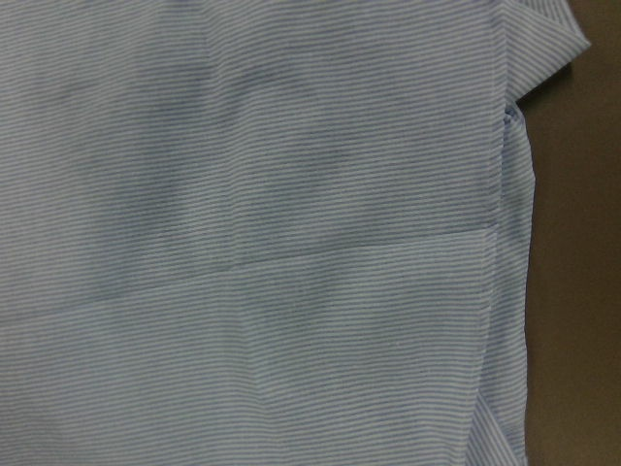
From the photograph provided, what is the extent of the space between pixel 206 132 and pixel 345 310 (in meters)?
0.117

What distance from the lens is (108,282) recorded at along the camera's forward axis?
0.789 ft

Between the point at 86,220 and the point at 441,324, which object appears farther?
the point at 86,220

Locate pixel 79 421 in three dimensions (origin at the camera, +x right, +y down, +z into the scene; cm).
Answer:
(-12.7, 10.4, 24.5)

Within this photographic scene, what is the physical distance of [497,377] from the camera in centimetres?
22.5

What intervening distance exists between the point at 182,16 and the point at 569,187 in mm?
215

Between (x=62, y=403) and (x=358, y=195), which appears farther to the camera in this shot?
(x=62, y=403)

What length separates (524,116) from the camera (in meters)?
0.220

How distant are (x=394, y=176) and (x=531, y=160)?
2.63 inches

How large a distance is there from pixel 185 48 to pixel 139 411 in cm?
19.3

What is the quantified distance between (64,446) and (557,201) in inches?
11.44

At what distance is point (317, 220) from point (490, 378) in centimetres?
11.8

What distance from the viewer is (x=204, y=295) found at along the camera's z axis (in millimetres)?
235

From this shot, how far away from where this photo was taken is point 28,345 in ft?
0.811

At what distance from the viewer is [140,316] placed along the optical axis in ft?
0.785

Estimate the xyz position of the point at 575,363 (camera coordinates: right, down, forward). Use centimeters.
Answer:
(13.1, 6.6, 22.3)

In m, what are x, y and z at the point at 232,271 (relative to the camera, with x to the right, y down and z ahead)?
(-0.041, 0.021, 0.232)

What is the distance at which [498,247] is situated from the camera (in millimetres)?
221

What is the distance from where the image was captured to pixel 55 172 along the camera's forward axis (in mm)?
243

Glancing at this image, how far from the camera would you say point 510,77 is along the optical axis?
0.213 metres
